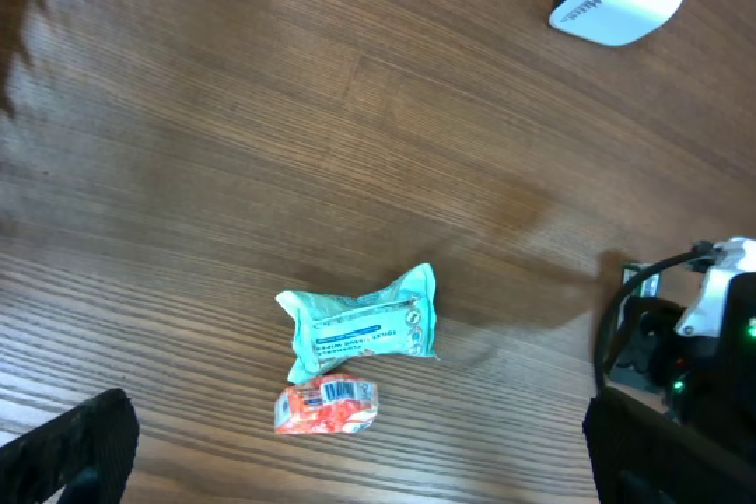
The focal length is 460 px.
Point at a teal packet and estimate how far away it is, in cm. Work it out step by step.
Pixel: (380, 322)
Opposite edges: (294, 336), (433, 309)
Size in the image = √((433 − 294)² + (336 − 309)²) = 142 px
Actual size ≈ 10.6 cm
Depth = focal length × actual size ÷ size in the image = 460 × 10.6 ÷ 142 = 34.3 cm
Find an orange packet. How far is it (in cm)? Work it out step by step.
Pixel: (329, 405)
Opposite edges: (276, 403), (377, 403)
Size in the image = 377 − 276 = 101 px
Actual size ≈ 7.4 cm
Depth = focal length × actual size ÷ size in the image = 460 × 7.4 ÷ 101 = 33.7 cm
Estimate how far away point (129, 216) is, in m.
0.322
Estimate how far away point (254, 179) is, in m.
0.342
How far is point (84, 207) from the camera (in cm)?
31.4
